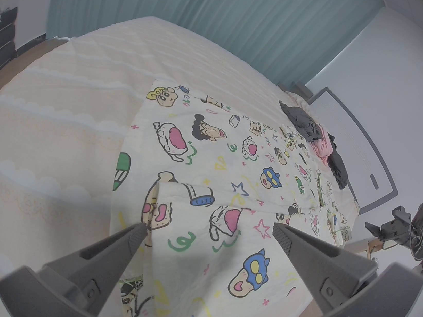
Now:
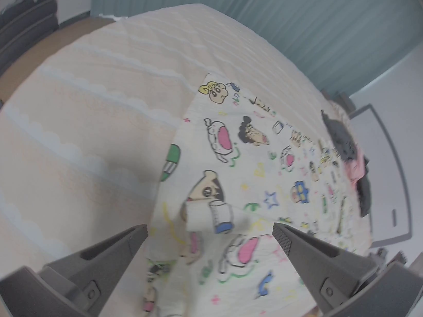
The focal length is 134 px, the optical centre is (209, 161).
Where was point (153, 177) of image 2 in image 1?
[104, 188]
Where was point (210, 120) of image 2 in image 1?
[159, 123]
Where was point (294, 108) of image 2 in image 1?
[249, 101]
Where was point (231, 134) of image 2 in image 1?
[184, 133]
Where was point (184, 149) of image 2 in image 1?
[134, 155]
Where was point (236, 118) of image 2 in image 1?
[188, 117]
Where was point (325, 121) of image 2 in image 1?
[284, 110]
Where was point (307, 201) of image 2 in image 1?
[280, 185]
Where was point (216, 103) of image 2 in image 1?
[166, 106]
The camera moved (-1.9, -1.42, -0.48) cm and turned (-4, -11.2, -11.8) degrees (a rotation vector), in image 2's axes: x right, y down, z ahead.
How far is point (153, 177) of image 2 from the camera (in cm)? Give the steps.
Same point in image 1: (104, 188)
Lens distortion: too large to triangulate
Depth ≈ 11.2 cm
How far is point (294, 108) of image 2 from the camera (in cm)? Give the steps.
Same point in image 1: (249, 101)
Lens distortion: too large to triangulate
Depth ≈ 34.1 cm
